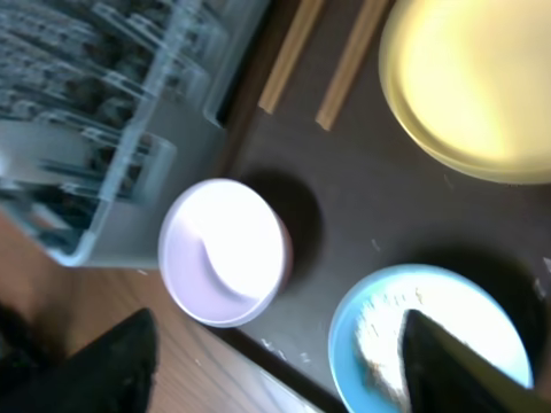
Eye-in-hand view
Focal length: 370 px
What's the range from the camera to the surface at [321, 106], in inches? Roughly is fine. 13
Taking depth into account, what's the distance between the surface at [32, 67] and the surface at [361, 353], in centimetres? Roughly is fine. 55
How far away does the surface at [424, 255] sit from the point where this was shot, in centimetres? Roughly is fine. 29
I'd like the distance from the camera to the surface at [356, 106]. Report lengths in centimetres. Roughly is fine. 32
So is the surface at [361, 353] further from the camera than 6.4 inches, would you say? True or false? true
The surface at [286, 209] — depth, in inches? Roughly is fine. 13
